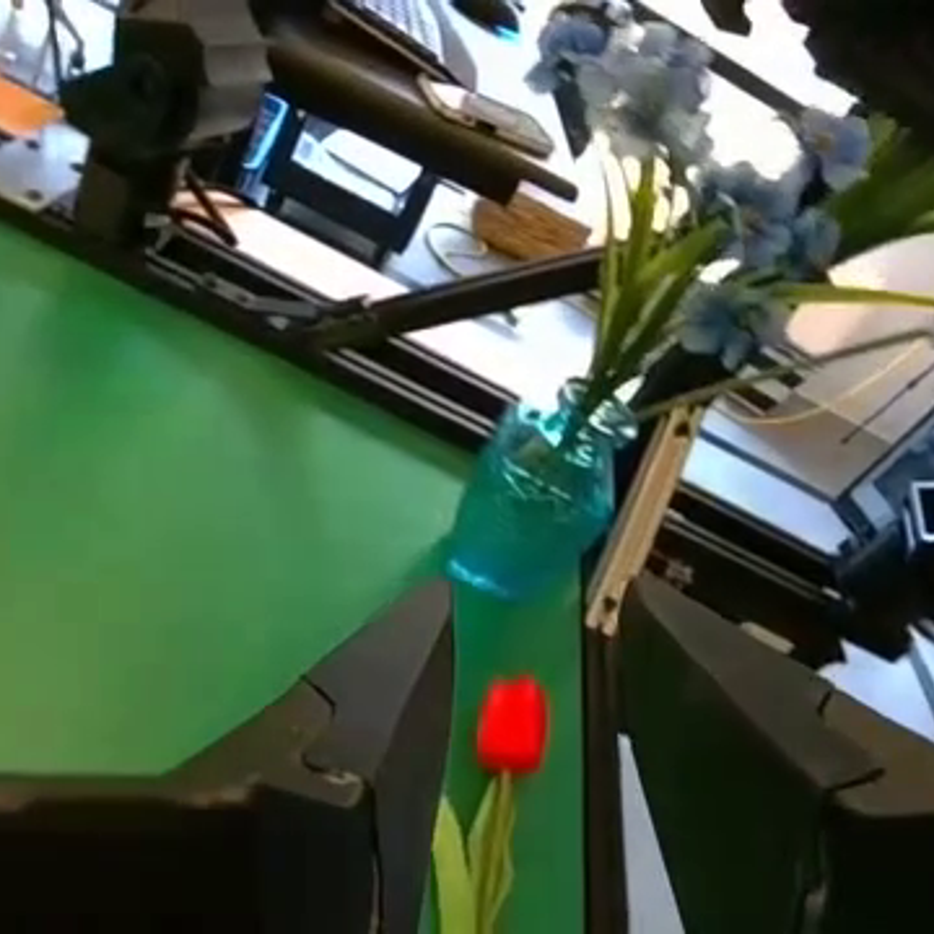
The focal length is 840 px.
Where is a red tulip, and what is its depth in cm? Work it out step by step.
Location: (512, 727)
Edges: (508, 771), (517, 678)
Size in the image = √((517 − 508)² + (771 − 678)²) = 93 px
Real size ≈ 4.2 cm
Distance from the camera = focal length × real size / size in the image = 840 × 4.2 / 93 = 37.9 cm
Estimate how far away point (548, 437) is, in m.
0.429
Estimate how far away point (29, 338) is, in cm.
45.2
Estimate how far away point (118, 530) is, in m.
0.393
